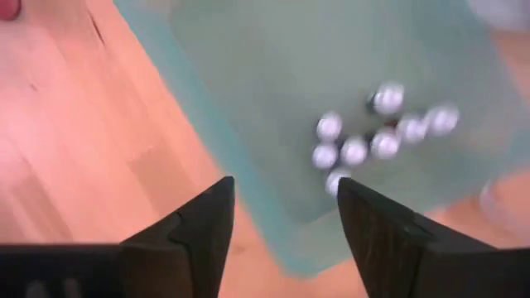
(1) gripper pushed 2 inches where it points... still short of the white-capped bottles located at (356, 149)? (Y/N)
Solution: Y.
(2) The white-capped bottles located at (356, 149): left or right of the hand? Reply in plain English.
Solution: To grasp the white-capped bottles located at (356, 149), the jaws have to slide right.
